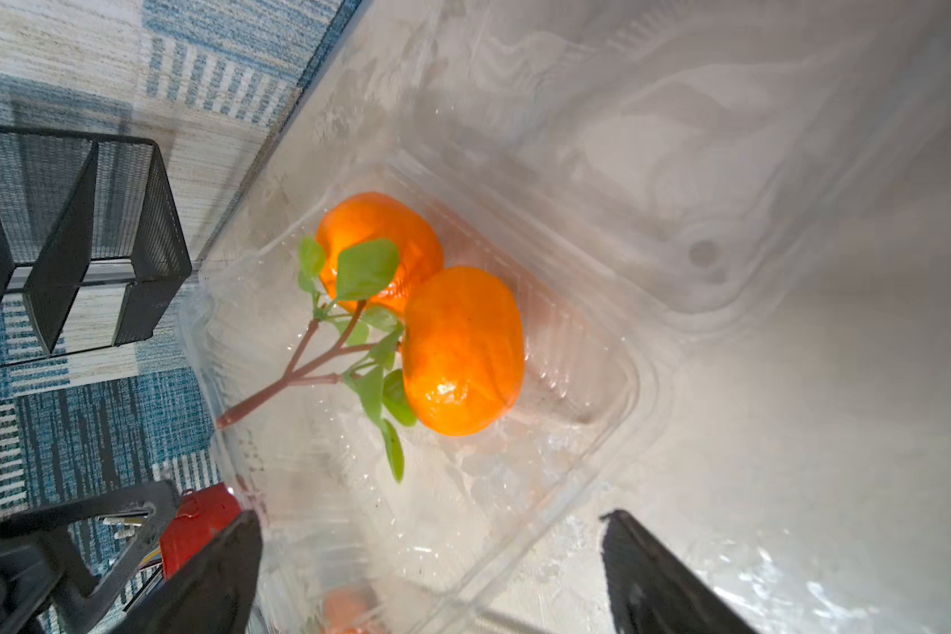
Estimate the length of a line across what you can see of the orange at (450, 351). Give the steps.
Actual size ≈ 4.7 cm
Endpoints: (402, 355), (523, 347)
Apparent size = √((523 − 402)² + (355 − 347)²) = 121 px
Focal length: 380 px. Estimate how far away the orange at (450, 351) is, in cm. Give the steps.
Depth = focal length × actual size / apparent size = 380 × 4.7 / 121 = 14.8 cm
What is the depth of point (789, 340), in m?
0.11
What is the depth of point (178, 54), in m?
0.29
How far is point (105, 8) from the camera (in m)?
0.25
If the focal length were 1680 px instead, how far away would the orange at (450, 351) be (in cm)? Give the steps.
Depth = focal length × actual size / apparent size = 1680 × 4.7 / 121 = 65.3 cm
